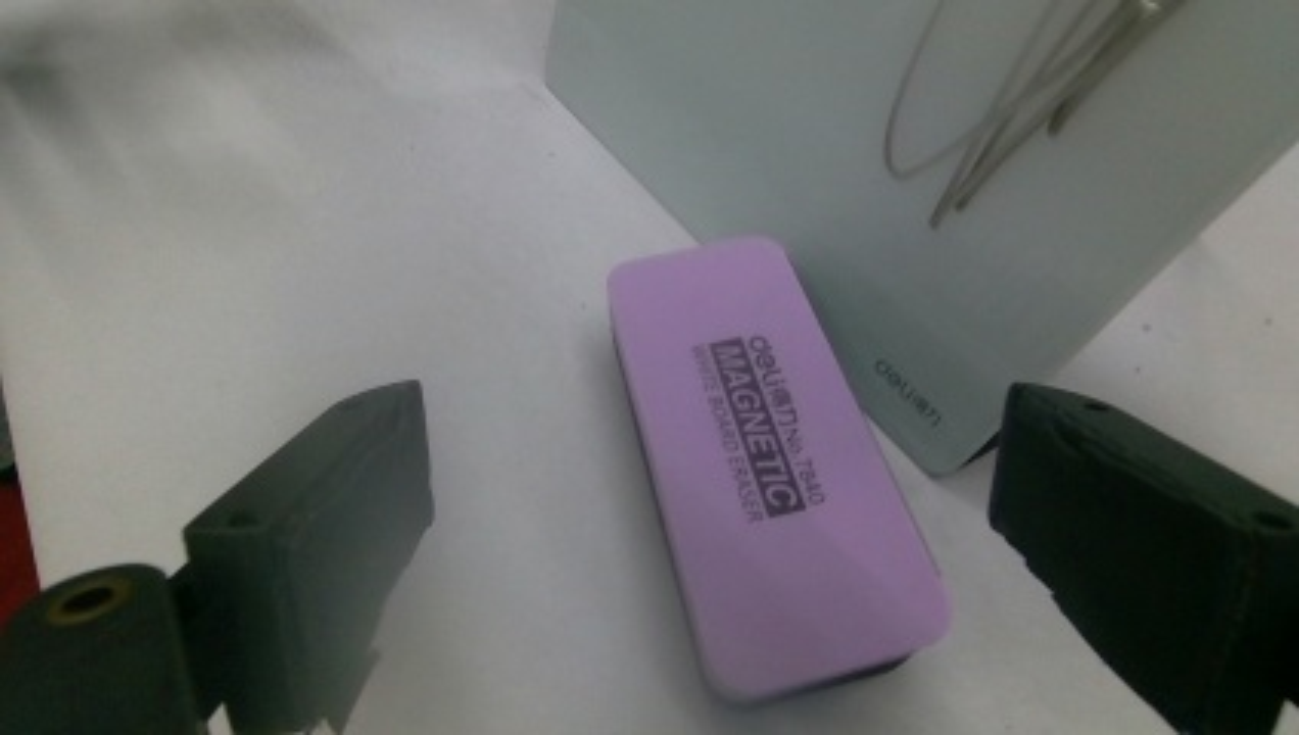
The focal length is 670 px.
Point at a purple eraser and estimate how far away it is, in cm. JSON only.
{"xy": [813, 595], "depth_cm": 13.2}
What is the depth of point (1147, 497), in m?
0.069
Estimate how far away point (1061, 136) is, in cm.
13.1
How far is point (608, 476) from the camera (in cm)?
17.7
